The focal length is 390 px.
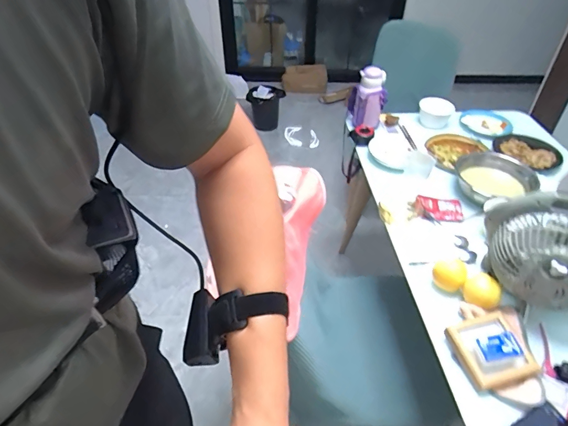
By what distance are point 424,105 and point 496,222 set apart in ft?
2.43

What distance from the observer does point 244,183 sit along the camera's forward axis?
0.39 metres

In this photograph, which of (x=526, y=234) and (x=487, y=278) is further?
(x=487, y=278)

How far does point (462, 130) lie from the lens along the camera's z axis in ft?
4.32

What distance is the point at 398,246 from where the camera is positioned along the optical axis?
0.93 metres

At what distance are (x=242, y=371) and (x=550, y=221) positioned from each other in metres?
0.67

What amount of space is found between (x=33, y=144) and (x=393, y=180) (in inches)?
41.21

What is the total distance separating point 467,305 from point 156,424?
0.61 meters

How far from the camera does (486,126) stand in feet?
4.43

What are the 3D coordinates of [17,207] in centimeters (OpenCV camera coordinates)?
(-14.5, -0.3, 21.8)

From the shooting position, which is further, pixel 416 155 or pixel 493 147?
pixel 493 147

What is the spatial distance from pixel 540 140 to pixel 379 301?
0.79 m

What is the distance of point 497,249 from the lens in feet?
2.53

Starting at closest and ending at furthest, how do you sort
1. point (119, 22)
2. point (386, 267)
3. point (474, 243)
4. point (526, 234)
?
point (119, 22), point (526, 234), point (474, 243), point (386, 267)

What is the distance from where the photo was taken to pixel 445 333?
737mm

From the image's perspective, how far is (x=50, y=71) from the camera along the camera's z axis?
0.689 feet

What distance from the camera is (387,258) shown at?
176.3 cm

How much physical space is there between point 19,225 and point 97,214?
15.9 cm

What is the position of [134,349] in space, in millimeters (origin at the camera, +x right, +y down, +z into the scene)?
(-176, 161, 468)

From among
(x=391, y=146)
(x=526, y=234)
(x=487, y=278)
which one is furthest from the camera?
(x=391, y=146)

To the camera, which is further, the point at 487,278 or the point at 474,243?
the point at 474,243

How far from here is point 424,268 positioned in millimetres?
882

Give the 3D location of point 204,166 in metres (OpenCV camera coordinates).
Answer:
(-0.082, -0.049, 0.411)
